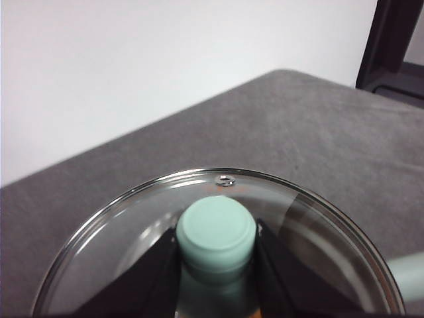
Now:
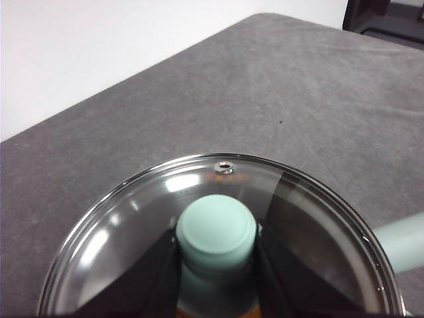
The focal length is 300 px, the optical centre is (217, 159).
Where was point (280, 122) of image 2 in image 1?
[296, 167]
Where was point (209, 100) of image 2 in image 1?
[231, 143]
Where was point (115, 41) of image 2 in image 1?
[153, 87]
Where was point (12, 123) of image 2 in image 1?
[57, 152]
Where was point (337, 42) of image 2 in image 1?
[350, 99]
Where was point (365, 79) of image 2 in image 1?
[375, 134]
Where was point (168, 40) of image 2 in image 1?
[198, 88]
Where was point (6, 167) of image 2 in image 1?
[48, 190]
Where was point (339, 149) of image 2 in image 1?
[350, 196]
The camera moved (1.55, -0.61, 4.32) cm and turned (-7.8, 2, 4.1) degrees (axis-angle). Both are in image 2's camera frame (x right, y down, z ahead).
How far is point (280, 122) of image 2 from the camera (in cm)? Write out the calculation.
Same point in image 1: (296, 167)
Lens distortion: small
Without the rotation = (296, 167) rotated by (7.8, -2, -4.1) degrees = (284, 121)
Disparity in x = 284 - 280 = 4 px, too small to triangulate
Depth by eye ≈ 45.6 cm
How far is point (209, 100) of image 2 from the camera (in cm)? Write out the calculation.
Same point in image 1: (231, 143)
Lens distortion: small
Without the rotation = (231, 143) rotated by (7.8, -2, -4.1) degrees = (218, 101)
Disparity in x = 218 - 209 = 9 px, too small to triangulate
Depth by eye ≈ 50.1 cm
